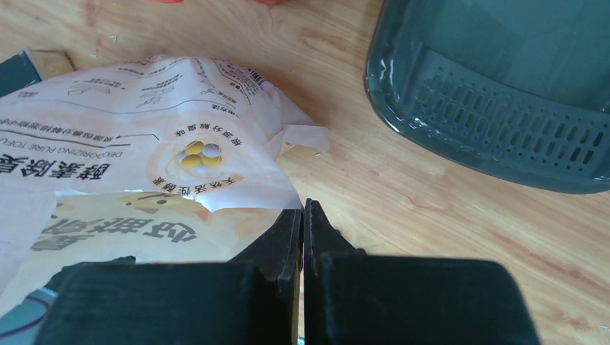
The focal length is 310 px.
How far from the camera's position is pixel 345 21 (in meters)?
0.315

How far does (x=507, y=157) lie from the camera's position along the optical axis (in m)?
0.262

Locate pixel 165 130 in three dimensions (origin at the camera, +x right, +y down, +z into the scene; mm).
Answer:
(-73, -22, 161)

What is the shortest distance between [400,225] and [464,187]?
0.084 meters

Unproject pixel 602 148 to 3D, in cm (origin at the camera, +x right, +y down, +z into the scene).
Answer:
(24.0, -2.0, 25.0)

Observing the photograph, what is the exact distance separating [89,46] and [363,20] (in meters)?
0.313

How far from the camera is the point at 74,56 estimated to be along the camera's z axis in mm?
358

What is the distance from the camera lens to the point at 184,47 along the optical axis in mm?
341

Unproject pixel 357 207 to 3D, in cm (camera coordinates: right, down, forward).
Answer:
(6.3, 4.2, 37.2)

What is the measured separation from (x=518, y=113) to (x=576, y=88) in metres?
0.108

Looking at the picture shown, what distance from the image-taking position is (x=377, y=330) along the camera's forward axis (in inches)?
1.16

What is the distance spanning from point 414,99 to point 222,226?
0.600 ft

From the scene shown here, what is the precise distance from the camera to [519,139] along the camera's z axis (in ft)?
0.845

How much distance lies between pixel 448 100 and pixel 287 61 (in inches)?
6.66

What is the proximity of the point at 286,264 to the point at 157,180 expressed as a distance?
9.7 cm

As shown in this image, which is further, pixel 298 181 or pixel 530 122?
pixel 298 181

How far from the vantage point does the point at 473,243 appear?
36.8 centimetres

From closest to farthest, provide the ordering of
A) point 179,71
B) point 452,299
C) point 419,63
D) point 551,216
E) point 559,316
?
point 452,299 → point 179,71 → point 419,63 → point 551,216 → point 559,316

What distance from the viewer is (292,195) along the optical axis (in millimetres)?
145

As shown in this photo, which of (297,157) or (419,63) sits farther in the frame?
(297,157)

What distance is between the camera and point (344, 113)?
1.120 feet

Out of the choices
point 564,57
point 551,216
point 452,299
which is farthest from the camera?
point 551,216
